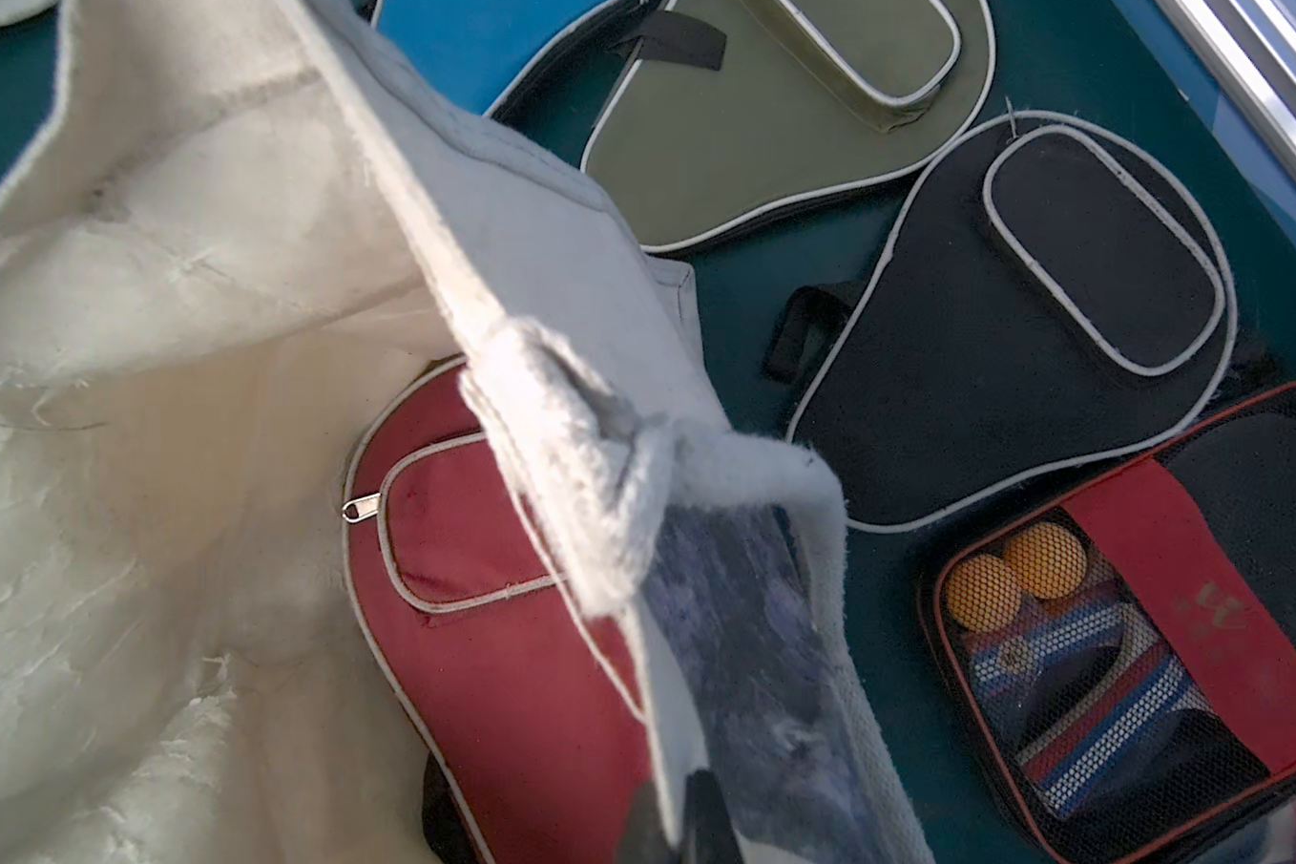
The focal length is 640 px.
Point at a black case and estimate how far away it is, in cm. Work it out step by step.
Position in the image: (1013, 334)
Edges: (819, 371), (1216, 232)
Apparent size = sqrt((1216 - 819)^2 + (371 - 232)^2) = 421 px
Actual size ≈ 24.5 cm
Distance from the camera = focal length * actual size / apparent size = 640 * 24.5 / 421 = 37.2 cm
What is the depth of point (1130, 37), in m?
0.412
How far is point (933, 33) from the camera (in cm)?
39.4
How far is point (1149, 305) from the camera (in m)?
0.359
